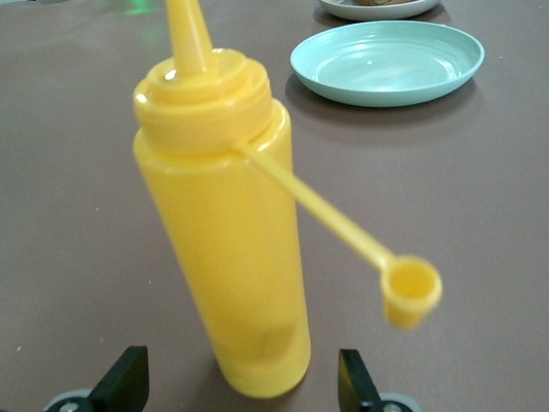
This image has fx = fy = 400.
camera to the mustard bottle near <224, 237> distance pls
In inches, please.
4.7 inches
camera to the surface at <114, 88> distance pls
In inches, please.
19.4 inches
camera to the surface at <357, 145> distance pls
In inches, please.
13.6 inches
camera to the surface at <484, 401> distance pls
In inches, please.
7.0 inches
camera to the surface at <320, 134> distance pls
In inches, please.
14.3 inches
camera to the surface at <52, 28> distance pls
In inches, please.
29.1 inches
